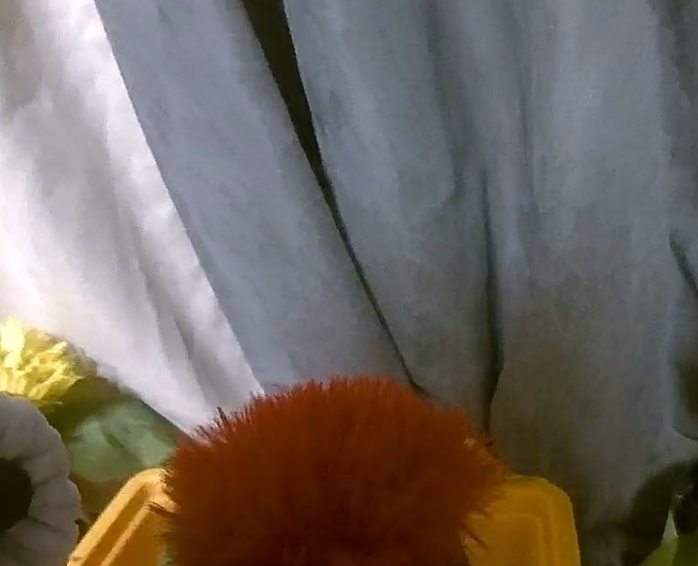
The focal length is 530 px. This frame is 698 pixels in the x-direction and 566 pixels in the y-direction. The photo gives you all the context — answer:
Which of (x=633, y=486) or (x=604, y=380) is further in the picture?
(x=633, y=486)

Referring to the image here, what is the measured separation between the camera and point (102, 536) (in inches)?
10.77

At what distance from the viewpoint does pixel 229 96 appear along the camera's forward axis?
0.265 metres

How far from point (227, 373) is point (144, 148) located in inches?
7.71

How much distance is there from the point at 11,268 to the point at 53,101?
5.50 inches

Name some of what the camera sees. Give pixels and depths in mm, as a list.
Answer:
- orange bin [534,540]: 259 mm

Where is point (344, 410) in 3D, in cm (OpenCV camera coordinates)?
(-0.1, 2.2, 8.9)

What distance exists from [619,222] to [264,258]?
194 millimetres

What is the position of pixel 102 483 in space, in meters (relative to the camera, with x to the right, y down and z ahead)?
(-0.185, 0.142, 0.339)

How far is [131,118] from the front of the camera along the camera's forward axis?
1.229ft

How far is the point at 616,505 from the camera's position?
320 mm

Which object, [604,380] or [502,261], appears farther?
[502,261]

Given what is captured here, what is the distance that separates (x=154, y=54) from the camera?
283 mm

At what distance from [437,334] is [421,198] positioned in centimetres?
9.0

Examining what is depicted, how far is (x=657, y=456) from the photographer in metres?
0.321

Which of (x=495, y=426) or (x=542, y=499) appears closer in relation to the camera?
(x=542, y=499)

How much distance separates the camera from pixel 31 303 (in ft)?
1.186

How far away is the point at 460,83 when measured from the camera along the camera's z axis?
0.931 feet
